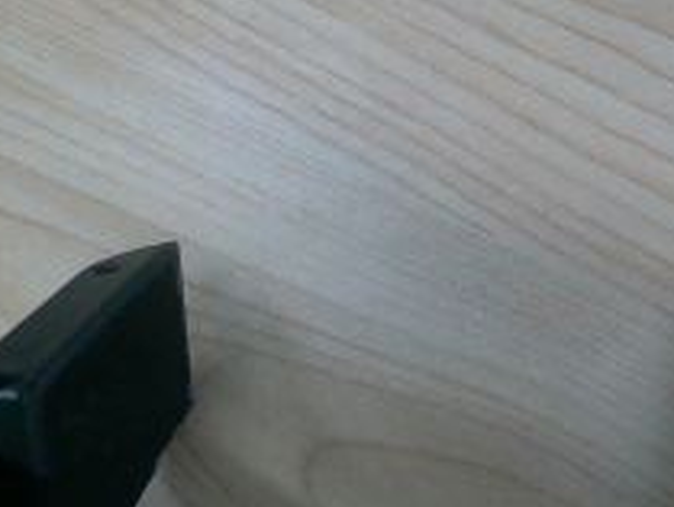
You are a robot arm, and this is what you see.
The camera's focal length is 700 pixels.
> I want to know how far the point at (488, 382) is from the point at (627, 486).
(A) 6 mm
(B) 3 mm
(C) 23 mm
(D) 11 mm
C
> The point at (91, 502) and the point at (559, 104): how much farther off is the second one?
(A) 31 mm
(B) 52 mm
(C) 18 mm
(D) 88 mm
B
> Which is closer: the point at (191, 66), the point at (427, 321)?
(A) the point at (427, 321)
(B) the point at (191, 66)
A
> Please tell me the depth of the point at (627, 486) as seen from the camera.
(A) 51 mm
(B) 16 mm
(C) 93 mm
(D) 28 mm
C
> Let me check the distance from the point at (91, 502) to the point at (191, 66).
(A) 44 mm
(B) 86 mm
B
